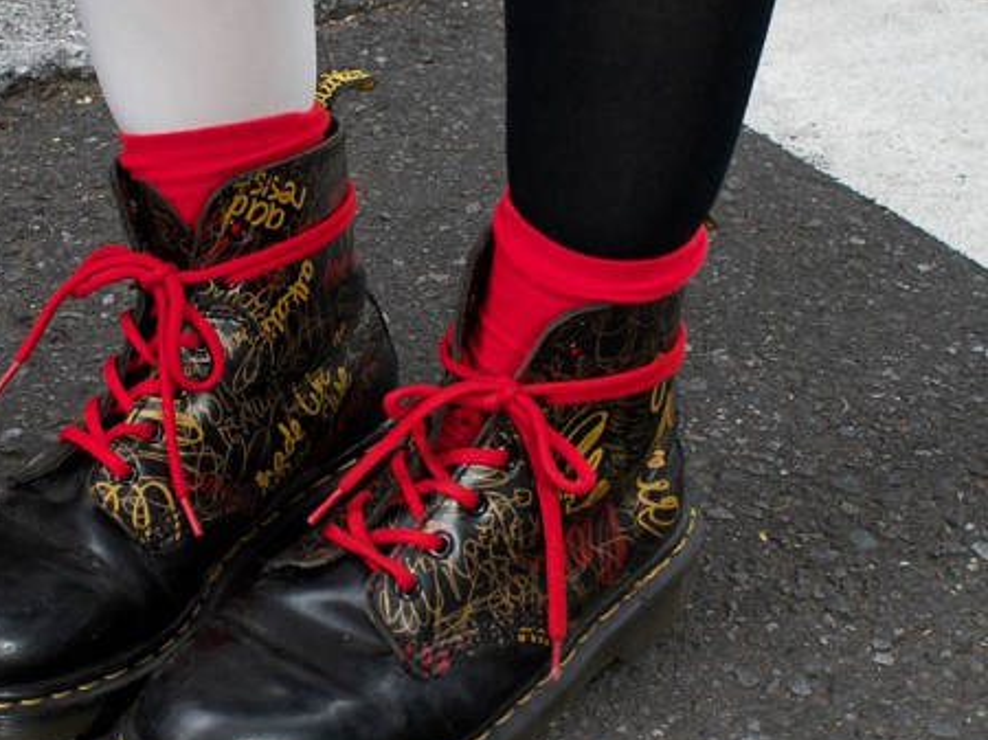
How far is it from the red shoelace near (448, 455) over to the leather boot with graffiti print near (161, 462)?
Answer: 11 cm
Of the leather boot with graffiti print near (161, 462) and point (767, 242), which sits deeper in the scene?
Answer: point (767, 242)
The red sock near (560, 286) closer than 64 cm to the lens? Answer yes or no.
Answer: no
Work out how far the red shoelace near (448, 455) is from the camera's viewpoint.
Answer: 118 cm
How far does point (297, 400) lie from the point of view of this shot?
Answer: 125 cm
Would point (587, 734) be more than 70 cm from the camera in this shot? Answer yes or no.
Answer: yes
